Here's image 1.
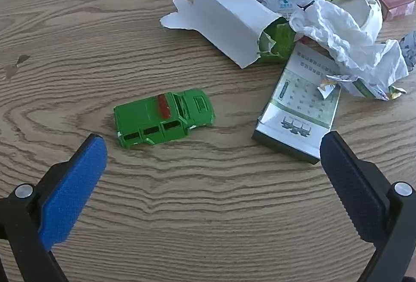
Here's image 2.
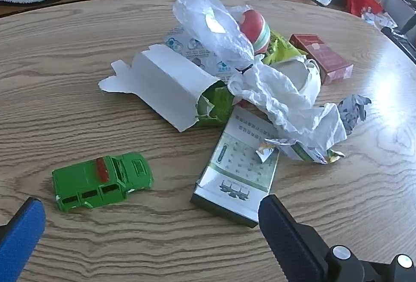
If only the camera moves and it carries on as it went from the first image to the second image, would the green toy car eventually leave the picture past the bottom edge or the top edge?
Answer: The bottom edge
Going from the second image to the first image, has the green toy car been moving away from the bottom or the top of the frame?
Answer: The bottom
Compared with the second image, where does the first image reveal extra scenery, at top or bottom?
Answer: Bottom
